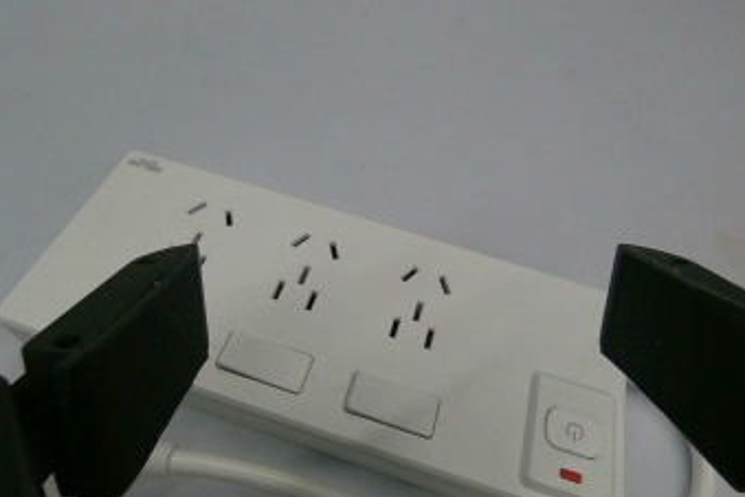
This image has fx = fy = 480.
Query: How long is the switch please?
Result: 0.7 inches.
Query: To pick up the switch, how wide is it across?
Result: Around 0.4 inches across.
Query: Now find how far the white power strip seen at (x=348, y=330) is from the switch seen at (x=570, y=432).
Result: The distance is about 3.1 inches.
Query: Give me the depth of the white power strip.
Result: Depth: 6.6 inches.
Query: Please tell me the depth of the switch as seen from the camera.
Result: Looks like 6.0 inches.
